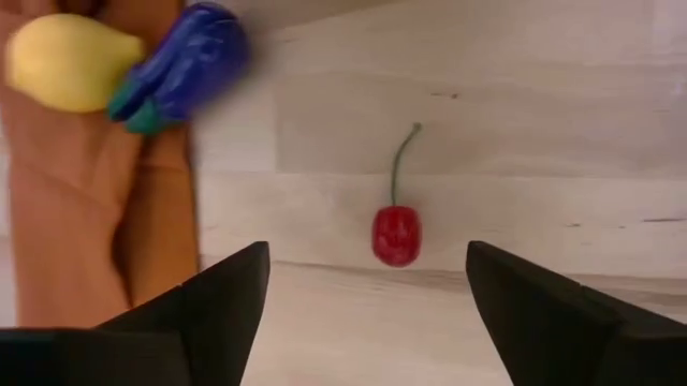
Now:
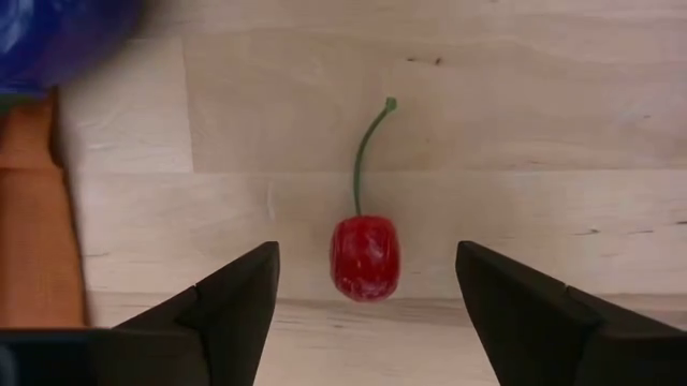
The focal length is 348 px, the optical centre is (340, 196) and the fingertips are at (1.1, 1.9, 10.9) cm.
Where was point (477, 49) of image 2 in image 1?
[488, 88]
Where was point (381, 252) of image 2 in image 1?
[406, 232]
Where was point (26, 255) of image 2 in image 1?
[164, 227]
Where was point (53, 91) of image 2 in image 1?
[189, 116]
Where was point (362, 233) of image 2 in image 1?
[394, 218]
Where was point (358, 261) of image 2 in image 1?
[390, 239]
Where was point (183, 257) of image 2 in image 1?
[266, 231]
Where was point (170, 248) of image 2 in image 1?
[258, 224]
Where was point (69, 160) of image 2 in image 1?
[193, 162]
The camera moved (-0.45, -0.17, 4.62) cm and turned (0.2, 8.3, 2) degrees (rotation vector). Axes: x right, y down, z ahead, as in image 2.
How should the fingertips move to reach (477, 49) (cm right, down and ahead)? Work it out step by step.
Match in image 1: (488, 88)
Lens distortion: small
With the camera's turn undone = (488, 88) rotated by (-0.2, -8.3, -2) degrees = (428, 90)
Disparity in x = 428 − 477 = -49 px
Pixels from centre = 428 − 340 = 88 px
Depth = (focal length × move right − pixels from centre × move ahead) / disparity = (348 × (-0.45) − 88 × 4.62) / (-49) = (-156.6 − 406.56) / (-49) = -563.16 / (-49) = 11.5 cm
Right of the camera = (x − centre x) × depth / focal length = (477 − 340) × 11.5 / 348 = 4.5 cm
Down from the camera = (y − centre y) × depth / focal length = (49 − 196) × 11.5 / 348 = -4.9 cm
From the fingertips = (right, down, depth) − fingertips = (4.5, -4.9, 11.5) − (1.1, 1.9, 10.9) = (3.4, -6.8, 0.6) cm
Would closing now pinch that exact spot? no
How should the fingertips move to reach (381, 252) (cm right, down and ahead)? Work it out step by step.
Match in image 1: (406, 232)
Lens distortion: small
With the camera's turn undone = (406, 232) rotated by (-0.2, -8.3, -2) degrees = (356, 231)
Disparity in x = 356 − 381 = -25 px
Pixels from centre = 356 − 340 = 16 px
Depth = (focal length × move right − pixels from centre × move ahead) / disparity = (348 × (-0.45) − 16 × 4.62) / (-25) = (-156.6 − 73.92) / (-25) = -230.52 / (-25) = 9.2 cm
Right of the camera = (x − centre x) × depth / focal length = (381 − 340) × 9.2 / 348 = 1.1 cm
Down from the camera = (y − centre y) × depth / focal length = (252 − 196) × 9.2 / 348 = 1.5 cm
From the fingertips = (right, down, depth) − fingertips = (1.1, 1.5, 9.2) − (1.1, 1.9, 10.9) = (0.0, -0.4, -1.7) cm
Would closing now pinch that exact spot? yes
